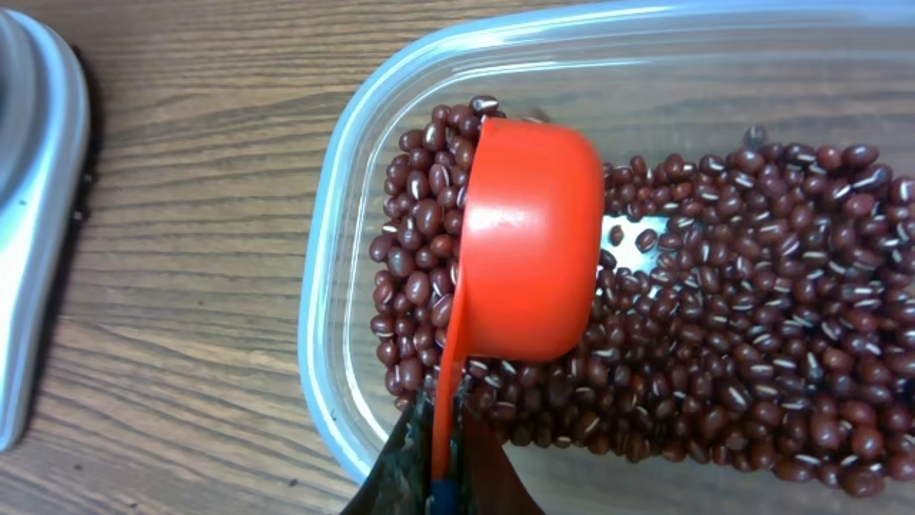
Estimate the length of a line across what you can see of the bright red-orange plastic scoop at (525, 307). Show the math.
True size ≈ 3.0 cm
Edge pixels: (455, 296), (587, 317)
Apparent size = √((587 - 455)² + (317 - 296)²) = 134 px
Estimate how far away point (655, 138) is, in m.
0.17
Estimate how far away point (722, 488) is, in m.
0.14
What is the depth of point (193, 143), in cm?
22.7
